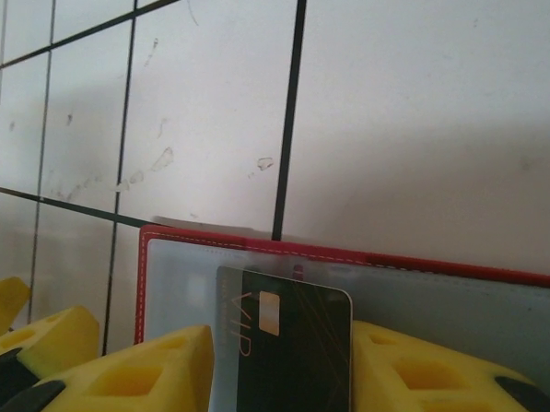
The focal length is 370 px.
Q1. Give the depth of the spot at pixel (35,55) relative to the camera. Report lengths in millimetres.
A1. Around 251 mm.

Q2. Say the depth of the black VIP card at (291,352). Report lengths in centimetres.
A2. Around 9.7 cm.

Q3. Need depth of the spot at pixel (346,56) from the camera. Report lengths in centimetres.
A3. Around 10.6 cm.

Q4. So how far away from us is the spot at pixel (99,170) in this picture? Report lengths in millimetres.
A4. Around 191 mm.

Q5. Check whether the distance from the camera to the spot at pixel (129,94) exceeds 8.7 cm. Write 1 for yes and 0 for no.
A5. 1

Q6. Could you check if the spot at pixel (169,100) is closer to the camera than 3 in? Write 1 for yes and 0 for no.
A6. 0

